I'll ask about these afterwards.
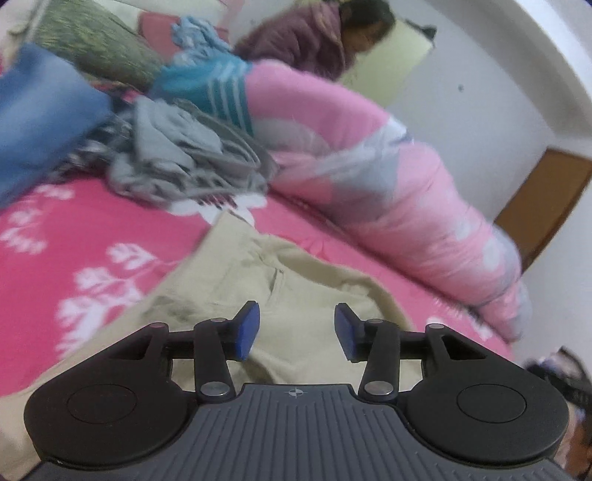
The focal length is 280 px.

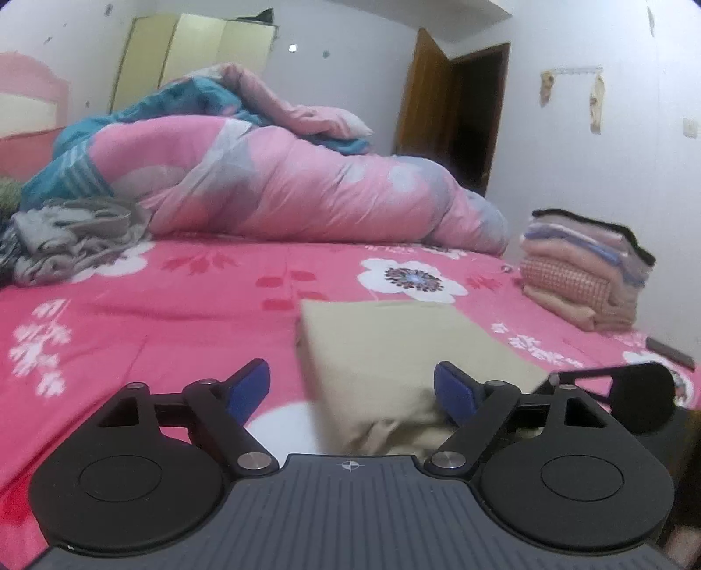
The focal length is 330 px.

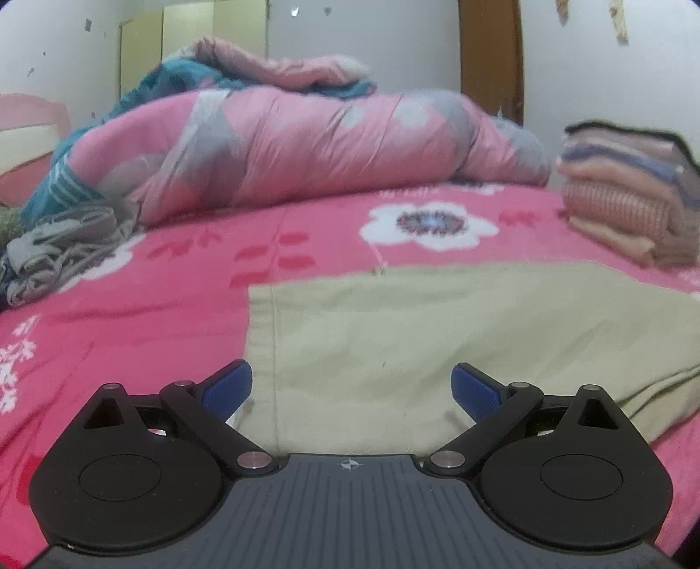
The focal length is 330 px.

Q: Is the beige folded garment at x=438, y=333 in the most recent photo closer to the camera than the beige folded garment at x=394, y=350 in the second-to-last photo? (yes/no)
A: yes
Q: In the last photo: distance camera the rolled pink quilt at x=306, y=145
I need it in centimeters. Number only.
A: 58.1
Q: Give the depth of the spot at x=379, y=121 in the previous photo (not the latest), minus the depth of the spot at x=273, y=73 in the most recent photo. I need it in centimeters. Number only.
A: 187.3
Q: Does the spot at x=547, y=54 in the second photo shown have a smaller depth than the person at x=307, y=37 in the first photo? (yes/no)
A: no
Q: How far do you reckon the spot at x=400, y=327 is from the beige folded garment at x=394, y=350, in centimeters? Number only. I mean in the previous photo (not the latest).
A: 5.7
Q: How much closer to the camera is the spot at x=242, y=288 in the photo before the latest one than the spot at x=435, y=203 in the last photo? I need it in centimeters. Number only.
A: 18.5
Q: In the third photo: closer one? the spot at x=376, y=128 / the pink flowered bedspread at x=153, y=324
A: pink flowered bedspread at x=153, y=324
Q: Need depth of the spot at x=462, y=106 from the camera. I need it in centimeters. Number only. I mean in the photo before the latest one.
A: 236.7
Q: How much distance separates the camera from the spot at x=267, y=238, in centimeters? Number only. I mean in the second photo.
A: 69.3
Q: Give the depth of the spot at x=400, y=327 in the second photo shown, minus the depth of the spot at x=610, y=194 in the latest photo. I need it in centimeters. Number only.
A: -11.8
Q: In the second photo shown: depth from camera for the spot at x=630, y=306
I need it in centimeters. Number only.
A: 56.8
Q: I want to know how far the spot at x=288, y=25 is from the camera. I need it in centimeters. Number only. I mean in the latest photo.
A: 187.2
